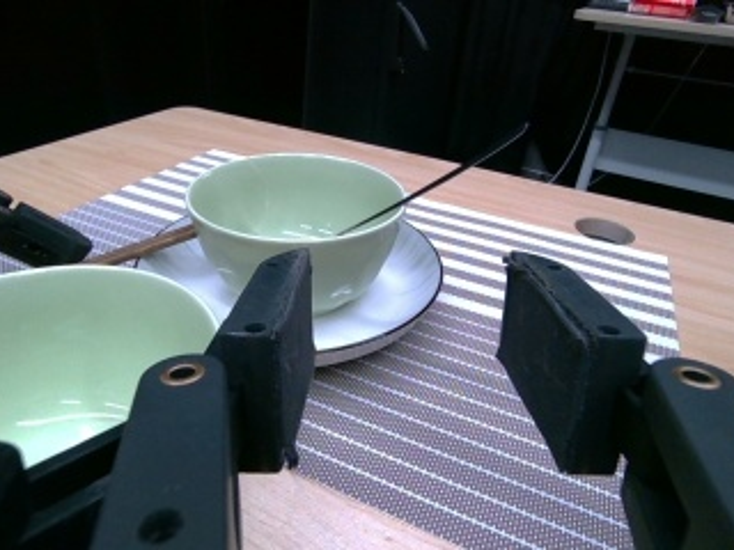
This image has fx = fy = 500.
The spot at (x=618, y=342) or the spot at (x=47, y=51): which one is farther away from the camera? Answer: the spot at (x=47, y=51)
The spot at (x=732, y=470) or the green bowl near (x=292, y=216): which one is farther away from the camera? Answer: the green bowl near (x=292, y=216)
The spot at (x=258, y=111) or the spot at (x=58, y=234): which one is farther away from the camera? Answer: the spot at (x=258, y=111)
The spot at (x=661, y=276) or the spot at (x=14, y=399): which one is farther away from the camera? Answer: the spot at (x=661, y=276)
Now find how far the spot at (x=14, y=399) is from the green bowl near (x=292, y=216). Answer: 19.5 cm
